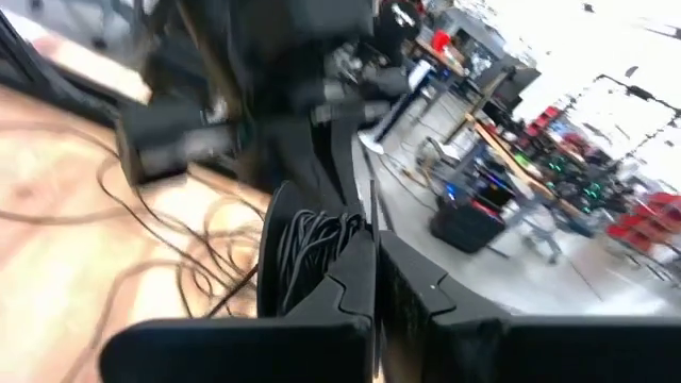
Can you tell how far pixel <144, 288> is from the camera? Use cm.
34.2 centimeters
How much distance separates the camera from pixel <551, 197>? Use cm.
277.7 centimeters
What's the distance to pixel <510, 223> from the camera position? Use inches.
117.5 inches
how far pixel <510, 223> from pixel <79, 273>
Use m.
3.193 meters
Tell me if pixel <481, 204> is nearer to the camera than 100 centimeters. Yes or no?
No
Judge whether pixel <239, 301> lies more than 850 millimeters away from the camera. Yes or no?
No
